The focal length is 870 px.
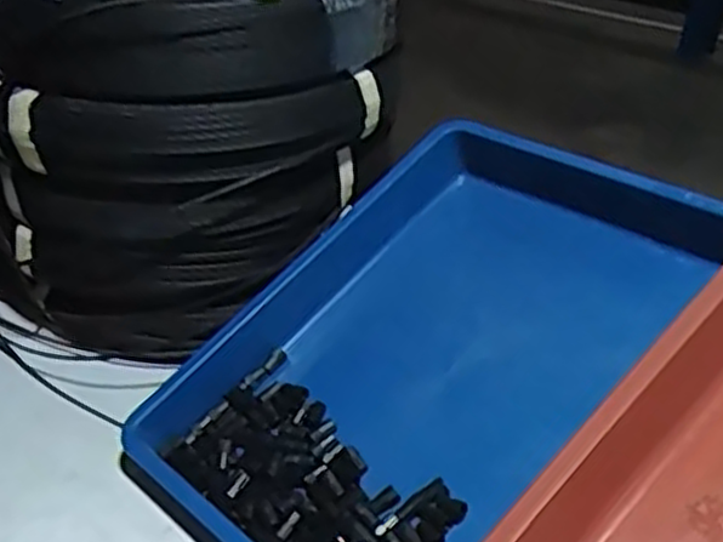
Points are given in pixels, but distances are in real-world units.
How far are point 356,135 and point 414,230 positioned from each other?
76 millimetres

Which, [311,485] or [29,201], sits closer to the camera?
[311,485]

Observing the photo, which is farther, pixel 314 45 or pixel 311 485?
pixel 314 45

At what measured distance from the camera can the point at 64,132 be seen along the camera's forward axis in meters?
0.51

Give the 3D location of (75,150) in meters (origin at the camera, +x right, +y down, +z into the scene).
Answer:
(-0.171, -0.071, 0.518)

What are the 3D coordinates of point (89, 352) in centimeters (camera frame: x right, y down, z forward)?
(-19.4, 5.8, 60.9)

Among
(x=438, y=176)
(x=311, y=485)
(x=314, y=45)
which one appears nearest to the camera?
(x=311, y=485)

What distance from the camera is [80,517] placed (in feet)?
1.61

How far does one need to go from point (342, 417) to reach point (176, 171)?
0.584ft

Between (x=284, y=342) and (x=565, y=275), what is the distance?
17.9cm

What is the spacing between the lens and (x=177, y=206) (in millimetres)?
535

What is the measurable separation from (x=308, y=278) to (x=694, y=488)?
0.853 feet

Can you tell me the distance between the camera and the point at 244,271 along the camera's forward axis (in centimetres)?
57.6

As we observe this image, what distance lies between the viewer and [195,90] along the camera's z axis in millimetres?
503

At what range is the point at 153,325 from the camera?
0.60 m

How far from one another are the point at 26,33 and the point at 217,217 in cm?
15.0

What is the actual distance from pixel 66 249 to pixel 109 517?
183 millimetres

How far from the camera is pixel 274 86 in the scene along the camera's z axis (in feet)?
1.73

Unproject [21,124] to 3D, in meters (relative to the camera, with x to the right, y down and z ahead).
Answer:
(-0.202, -0.087, 0.515)

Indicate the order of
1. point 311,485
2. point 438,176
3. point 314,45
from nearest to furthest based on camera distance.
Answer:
point 311,485 < point 314,45 < point 438,176

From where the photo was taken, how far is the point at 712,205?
0.49 meters

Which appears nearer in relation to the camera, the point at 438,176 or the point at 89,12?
the point at 89,12

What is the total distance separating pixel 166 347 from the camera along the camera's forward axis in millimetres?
602
